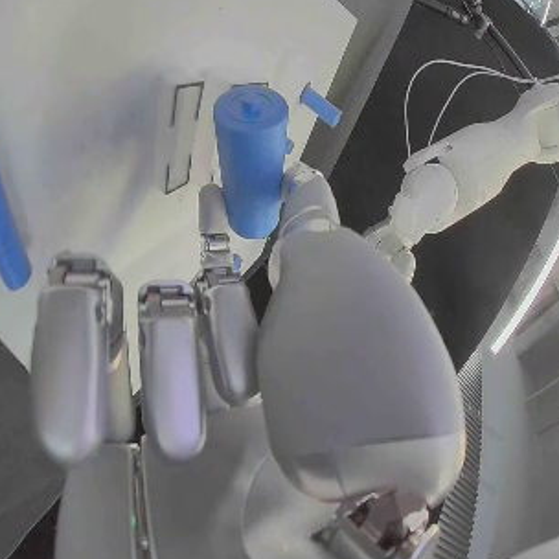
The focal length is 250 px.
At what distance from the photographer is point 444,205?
0.332 meters

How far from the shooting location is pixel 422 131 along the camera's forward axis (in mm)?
577

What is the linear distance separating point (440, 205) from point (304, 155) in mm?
227

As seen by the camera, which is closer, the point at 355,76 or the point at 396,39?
the point at 355,76

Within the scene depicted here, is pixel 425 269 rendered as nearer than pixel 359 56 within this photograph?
No

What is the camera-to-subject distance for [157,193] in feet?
0.463

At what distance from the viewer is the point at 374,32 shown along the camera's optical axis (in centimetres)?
31.9

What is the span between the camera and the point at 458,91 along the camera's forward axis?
488mm

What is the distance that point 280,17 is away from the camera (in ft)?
0.435

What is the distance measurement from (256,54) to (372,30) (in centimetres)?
31.2

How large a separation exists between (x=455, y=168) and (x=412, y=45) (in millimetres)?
405

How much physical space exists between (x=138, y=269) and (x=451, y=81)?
0.776 metres

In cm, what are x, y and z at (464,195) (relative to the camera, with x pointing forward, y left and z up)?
(33.5, -30.6, 10.4)

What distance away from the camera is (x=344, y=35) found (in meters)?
0.233

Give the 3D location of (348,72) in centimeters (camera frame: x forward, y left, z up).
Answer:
(33.1, -11.3, 26.1)

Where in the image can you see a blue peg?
(254, 159)

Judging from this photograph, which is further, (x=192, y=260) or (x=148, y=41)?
(x=192, y=260)

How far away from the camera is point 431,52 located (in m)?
0.483
